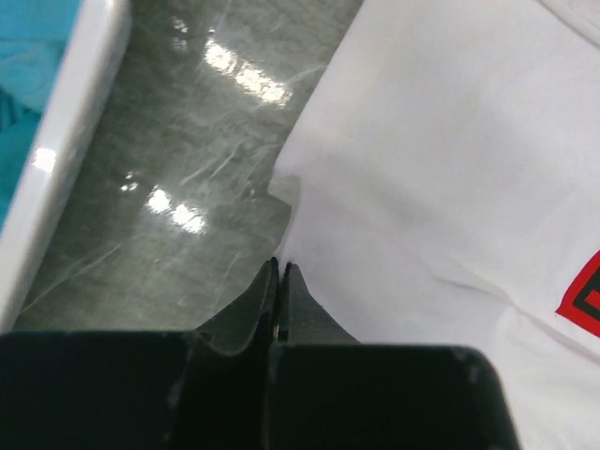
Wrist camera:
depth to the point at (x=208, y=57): 7.4 in.
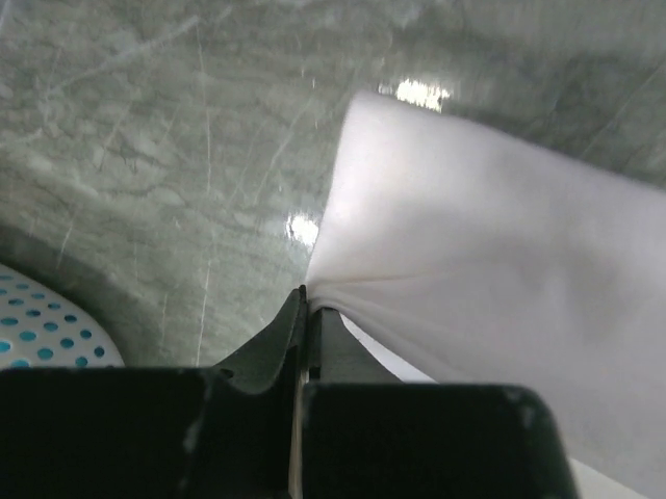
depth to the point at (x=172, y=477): 1.2 in.
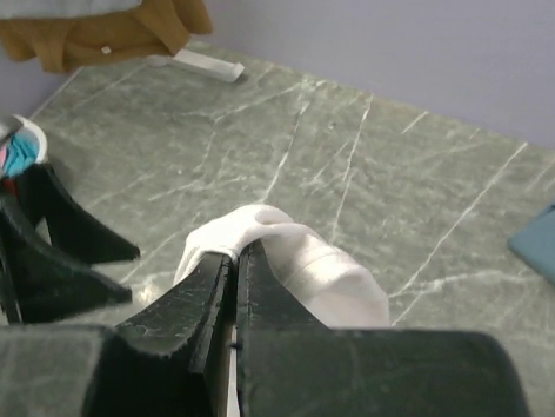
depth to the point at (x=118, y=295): 13.9 in.
